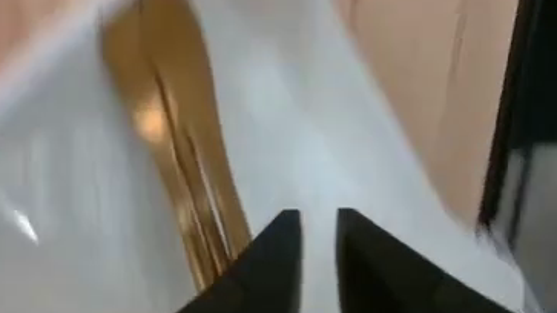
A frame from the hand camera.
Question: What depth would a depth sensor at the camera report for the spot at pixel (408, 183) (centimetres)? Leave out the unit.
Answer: 27.0

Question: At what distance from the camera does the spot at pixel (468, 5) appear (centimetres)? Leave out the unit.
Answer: 25.2

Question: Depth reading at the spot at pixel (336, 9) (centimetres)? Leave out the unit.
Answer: 21.0

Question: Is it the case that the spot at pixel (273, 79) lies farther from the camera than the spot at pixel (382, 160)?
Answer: No

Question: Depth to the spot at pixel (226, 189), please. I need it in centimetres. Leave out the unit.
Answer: 19.7

